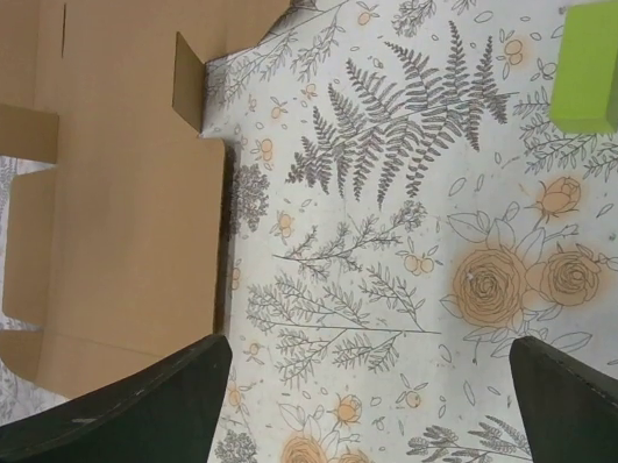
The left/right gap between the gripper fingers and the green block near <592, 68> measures 9.5 centimetres right.
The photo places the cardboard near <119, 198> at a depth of 47.2 centimetres.
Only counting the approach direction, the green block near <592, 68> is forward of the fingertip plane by 12.8 centimetres.
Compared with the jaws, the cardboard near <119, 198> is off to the left.
